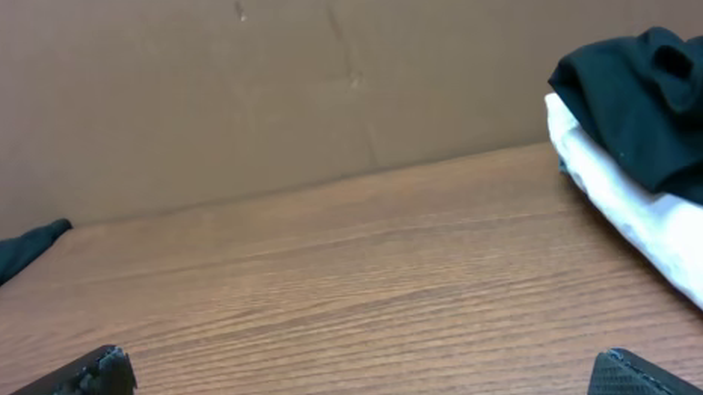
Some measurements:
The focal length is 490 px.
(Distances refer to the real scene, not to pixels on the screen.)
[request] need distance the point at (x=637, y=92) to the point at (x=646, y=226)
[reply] 9.7 cm
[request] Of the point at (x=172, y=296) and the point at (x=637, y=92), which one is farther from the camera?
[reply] The point at (x=172, y=296)
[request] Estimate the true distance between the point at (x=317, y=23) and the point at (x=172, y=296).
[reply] 33.8 cm
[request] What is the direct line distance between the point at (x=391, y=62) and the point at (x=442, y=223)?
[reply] 20.5 cm
